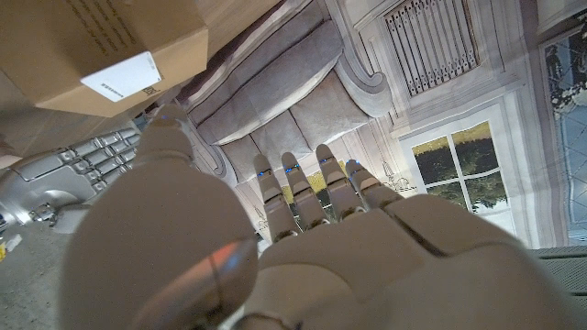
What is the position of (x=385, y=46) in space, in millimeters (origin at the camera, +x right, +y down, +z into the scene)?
(227, -273, 486)

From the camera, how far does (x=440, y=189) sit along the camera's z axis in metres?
0.595

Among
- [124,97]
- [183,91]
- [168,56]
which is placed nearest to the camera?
[168,56]

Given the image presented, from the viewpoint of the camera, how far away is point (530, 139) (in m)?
0.469

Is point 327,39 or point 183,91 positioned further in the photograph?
point 183,91

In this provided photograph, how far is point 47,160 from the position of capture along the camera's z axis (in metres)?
0.308

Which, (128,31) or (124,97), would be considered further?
(124,97)

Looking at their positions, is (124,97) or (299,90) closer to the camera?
(124,97)

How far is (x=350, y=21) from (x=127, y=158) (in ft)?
1.808

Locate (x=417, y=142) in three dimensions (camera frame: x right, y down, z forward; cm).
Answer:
(35.0, -7.2, 56.0)

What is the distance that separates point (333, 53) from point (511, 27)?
0.348 metres

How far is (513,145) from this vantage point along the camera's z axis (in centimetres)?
48.4

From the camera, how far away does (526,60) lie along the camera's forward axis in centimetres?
41.6

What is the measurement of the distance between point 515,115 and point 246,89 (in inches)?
26.63

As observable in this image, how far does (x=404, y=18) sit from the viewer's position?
17.77 inches

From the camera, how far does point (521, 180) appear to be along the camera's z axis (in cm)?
51.0

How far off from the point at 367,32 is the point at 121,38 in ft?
1.612

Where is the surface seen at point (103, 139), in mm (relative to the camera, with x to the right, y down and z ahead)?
(-337, -52, 367)

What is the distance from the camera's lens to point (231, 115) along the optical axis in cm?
69.8

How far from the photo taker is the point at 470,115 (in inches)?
19.10

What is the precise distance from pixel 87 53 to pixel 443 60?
60.4 centimetres

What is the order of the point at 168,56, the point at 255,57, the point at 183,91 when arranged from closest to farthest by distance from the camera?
the point at 168,56 → the point at 255,57 → the point at 183,91

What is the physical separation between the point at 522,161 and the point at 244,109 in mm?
749
